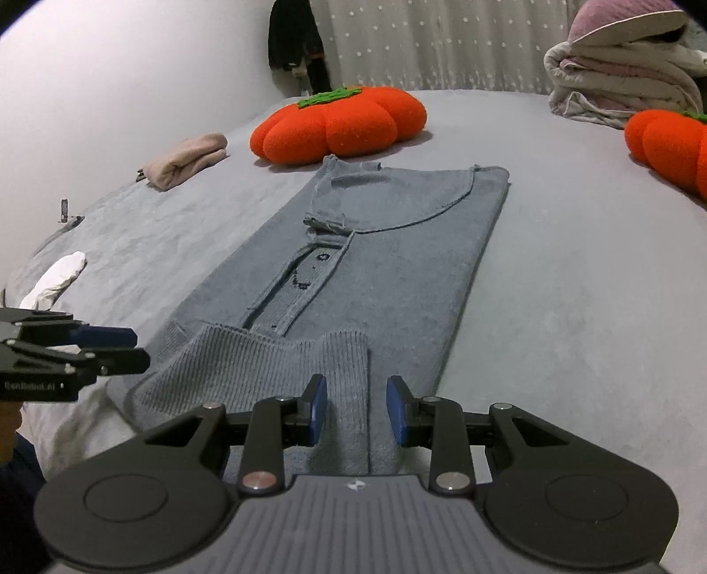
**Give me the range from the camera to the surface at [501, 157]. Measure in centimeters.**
Roughly 46.2 centimeters.

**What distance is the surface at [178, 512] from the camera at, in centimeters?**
Roughly 4.2 centimeters.

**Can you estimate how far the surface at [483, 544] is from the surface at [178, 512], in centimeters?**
Straight line: 5.1 centimeters.

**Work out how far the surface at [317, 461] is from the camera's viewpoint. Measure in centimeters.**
Estimated at 13.8 centimeters.

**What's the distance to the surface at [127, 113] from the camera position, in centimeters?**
131.7 centimeters or so.

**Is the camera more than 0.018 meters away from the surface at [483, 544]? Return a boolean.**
True

